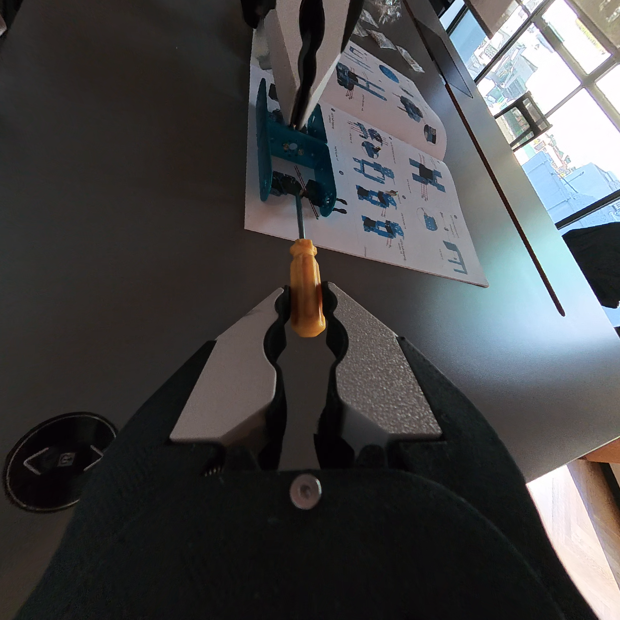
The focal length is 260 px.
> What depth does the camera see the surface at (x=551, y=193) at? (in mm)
2892 mm
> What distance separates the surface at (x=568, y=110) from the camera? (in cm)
276.9 cm
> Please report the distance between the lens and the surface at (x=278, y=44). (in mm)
186 mm
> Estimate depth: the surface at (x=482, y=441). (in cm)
6.2 cm
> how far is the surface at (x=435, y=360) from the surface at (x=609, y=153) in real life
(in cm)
390.7 cm
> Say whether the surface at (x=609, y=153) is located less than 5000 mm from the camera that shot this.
yes
